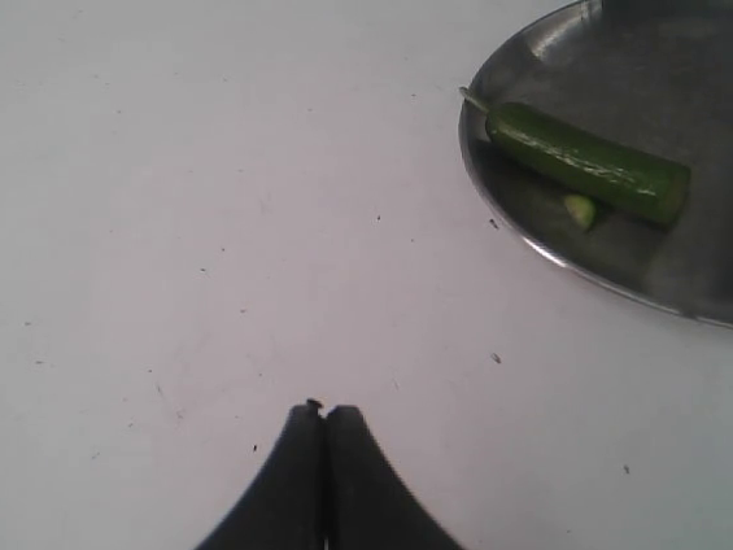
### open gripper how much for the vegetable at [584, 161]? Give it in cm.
I'd put it at 2.5 centimetres.

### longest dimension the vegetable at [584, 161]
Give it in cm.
Best guess, 9.5 centimetres.

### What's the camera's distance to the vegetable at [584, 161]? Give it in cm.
27.8 centimetres or so.

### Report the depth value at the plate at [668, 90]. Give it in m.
The plate at [668, 90] sits about 0.338 metres away.

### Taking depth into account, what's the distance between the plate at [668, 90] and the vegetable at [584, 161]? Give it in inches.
I get 4.0 inches.

